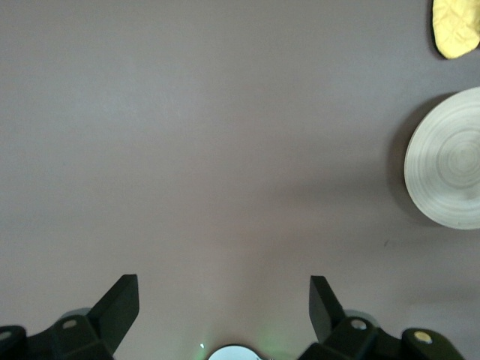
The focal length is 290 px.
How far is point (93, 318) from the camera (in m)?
0.12
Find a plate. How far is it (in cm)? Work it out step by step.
Position in the image: (451, 169)
Opposite edges: (442, 102), (442, 224)
Apparent size = 224 - 102 = 122 px
Real size ≈ 26.8 cm
Distance from the camera = focal length × real size / apparent size = 290 × 26.8 / 122 = 63.7 cm
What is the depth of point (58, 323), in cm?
10.6
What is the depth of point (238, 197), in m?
0.65
